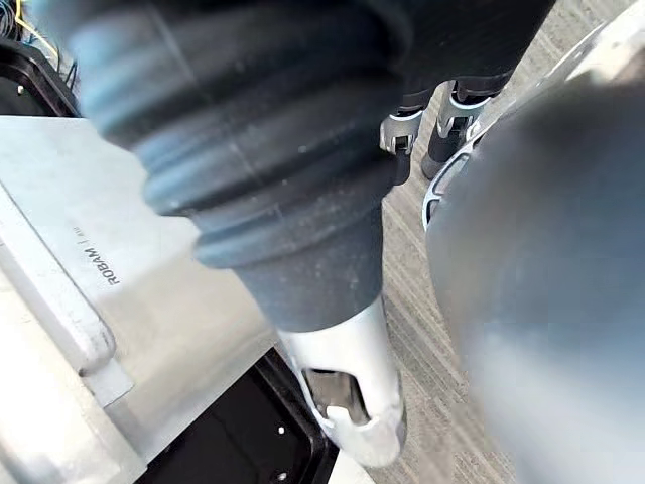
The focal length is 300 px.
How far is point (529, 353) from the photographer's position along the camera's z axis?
95 millimetres

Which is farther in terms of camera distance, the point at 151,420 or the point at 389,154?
the point at 151,420

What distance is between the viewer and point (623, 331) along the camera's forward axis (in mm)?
75

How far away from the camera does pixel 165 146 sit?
0.144 ft

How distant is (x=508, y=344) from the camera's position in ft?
0.332

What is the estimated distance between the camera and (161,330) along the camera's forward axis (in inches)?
9.34

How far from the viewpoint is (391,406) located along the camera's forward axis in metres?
0.068

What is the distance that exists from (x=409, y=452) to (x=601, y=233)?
76.7cm

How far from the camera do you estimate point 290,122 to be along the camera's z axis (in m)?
0.042

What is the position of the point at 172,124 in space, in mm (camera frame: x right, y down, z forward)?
(-20, -18, 42)

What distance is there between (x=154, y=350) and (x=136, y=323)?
24 millimetres

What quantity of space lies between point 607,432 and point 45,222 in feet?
0.985

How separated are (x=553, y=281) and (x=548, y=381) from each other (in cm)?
2.9

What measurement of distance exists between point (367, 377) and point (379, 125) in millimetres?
48

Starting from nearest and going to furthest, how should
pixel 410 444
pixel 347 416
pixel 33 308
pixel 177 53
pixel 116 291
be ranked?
pixel 177 53, pixel 347 416, pixel 33 308, pixel 116 291, pixel 410 444

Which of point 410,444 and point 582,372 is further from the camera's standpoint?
point 410,444

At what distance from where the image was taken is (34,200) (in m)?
0.212

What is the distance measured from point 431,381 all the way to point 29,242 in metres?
0.675

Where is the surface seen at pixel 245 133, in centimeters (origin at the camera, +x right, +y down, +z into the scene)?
(-1.0, -1.7, 4.2)

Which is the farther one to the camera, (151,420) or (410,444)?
(410,444)

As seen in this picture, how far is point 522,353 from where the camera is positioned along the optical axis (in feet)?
0.318

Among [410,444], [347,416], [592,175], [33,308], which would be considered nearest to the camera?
[347,416]

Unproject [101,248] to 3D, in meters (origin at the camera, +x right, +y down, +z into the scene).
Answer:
(-0.162, -0.005, 0.231)
